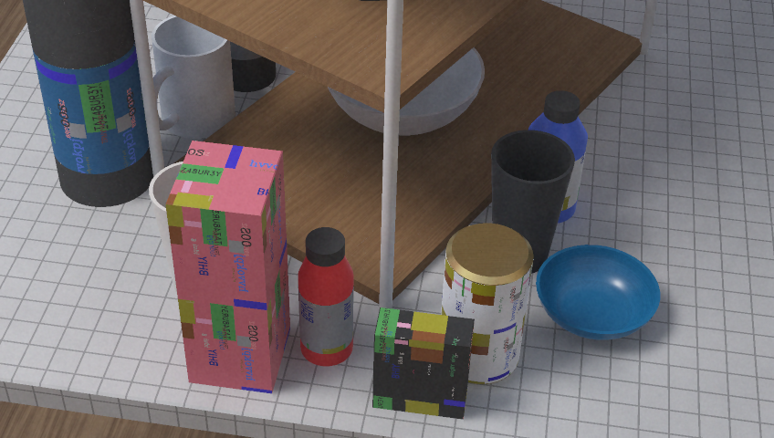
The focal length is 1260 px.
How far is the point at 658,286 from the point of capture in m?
1.055

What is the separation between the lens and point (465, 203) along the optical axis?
3.770 ft

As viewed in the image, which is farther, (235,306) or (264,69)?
(264,69)

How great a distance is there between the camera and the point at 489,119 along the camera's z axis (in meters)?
1.239

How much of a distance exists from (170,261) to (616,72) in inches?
20.90

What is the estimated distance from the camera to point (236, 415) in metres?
0.987

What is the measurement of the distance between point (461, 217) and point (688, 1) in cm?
46.9

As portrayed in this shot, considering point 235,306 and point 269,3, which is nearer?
point 235,306

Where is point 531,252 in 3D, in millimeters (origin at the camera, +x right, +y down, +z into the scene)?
(109, 25, 953)

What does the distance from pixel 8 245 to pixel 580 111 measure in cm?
56.5

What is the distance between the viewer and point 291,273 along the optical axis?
3.603ft

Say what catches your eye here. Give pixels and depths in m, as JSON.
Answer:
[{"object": "bottle", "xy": [326, 299], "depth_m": 0.969}, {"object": "bowl", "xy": [597, 291], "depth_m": 1.085}]

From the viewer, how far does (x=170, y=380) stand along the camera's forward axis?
3.304 feet

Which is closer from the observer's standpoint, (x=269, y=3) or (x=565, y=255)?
(x=269, y=3)

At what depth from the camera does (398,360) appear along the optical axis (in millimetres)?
949

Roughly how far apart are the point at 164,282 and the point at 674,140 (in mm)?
517

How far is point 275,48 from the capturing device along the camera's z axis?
0.968 meters

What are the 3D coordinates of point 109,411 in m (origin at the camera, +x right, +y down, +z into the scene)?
(-0.222, 0.154, 1.010)
